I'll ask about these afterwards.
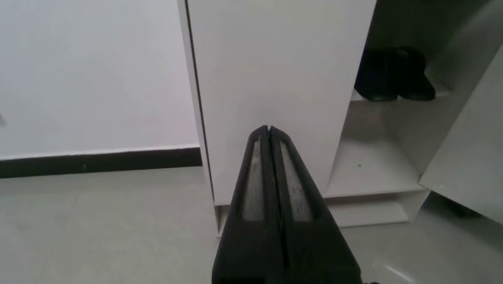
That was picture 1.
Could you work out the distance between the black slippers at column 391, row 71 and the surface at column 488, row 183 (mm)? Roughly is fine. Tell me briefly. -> Close to 293 millimetres.
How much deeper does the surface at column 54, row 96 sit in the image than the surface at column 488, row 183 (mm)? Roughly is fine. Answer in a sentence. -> My estimate is 149 millimetres.
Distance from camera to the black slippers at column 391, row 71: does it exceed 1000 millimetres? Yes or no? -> No
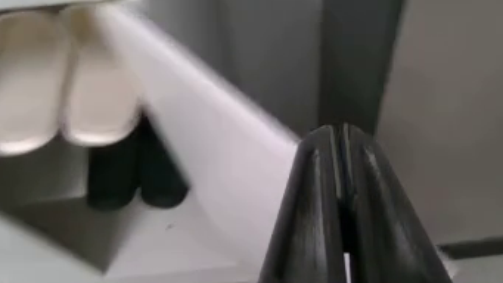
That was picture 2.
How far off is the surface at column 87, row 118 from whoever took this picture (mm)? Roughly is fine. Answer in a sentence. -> The depth is 535 millimetres.
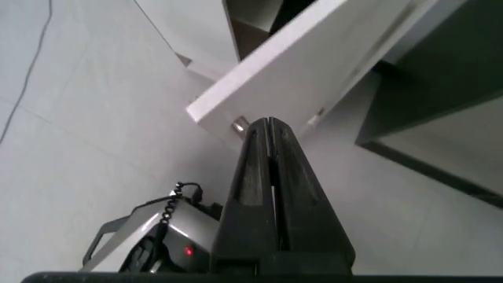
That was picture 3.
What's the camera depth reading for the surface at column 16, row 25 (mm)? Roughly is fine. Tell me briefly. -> Roughly 1145 millimetres.
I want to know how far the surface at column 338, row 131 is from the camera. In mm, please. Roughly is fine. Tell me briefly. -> Somewhere near 960 millimetres.
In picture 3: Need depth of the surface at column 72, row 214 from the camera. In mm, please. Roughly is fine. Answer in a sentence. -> The depth is 1057 millimetres.
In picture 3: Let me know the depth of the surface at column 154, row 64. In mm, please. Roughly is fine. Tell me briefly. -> Roughly 1036 millimetres.
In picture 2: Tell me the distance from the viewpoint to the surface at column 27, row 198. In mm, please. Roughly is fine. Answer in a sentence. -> The camera is 779 millimetres from the surface at column 27, row 198.
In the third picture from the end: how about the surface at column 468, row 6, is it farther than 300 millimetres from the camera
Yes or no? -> Yes
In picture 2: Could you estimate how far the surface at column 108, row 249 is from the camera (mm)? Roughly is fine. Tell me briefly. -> 945 millimetres.
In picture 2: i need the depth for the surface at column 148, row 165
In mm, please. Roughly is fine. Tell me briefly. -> About 736 millimetres.
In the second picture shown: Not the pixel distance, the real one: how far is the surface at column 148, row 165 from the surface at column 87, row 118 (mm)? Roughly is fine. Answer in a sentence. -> I'd say 211 millimetres.
